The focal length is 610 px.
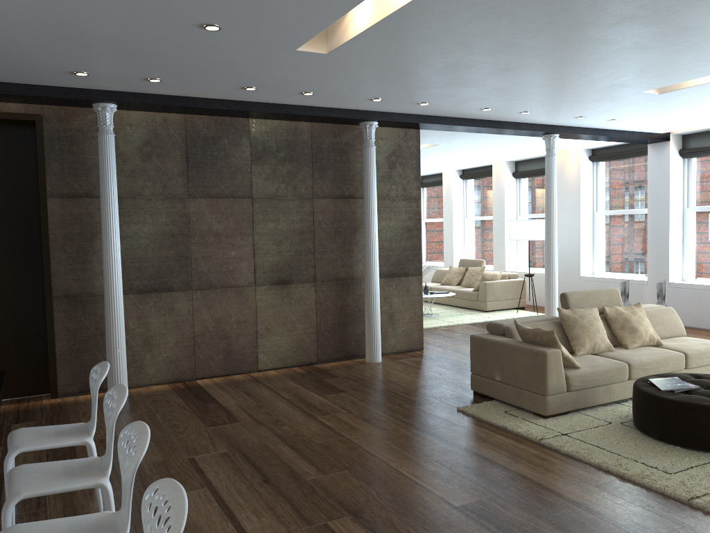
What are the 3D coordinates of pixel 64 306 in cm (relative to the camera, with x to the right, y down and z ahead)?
(-291, 40, 615)

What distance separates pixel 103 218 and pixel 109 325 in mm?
1054

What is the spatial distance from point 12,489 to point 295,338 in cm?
456

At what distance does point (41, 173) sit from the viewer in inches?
236

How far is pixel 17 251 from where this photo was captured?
6150 millimetres

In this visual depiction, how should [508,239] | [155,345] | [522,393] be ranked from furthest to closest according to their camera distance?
[508,239] > [155,345] > [522,393]

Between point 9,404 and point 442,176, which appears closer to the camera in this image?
point 9,404

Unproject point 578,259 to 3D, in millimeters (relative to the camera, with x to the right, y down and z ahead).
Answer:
(4133, -135, 11365)

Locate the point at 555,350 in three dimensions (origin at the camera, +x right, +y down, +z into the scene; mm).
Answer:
(1660, 697, 5086)

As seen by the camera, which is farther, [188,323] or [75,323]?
[188,323]

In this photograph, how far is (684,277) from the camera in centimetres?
986

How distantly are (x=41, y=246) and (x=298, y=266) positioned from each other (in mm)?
2732

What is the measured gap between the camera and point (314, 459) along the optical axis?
4.35 meters

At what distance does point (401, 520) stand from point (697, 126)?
8.03 metres

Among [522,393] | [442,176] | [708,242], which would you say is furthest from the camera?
[442,176]

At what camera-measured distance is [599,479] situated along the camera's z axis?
3894 millimetres

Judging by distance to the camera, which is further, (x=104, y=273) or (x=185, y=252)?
(x=185, y=252)

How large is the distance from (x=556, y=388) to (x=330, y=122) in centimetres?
401

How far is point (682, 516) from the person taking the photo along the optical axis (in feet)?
11.1

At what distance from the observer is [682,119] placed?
829cm

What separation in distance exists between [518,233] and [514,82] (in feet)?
17.7

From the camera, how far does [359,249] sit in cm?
766

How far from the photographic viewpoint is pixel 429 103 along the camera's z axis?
6841 millimetres
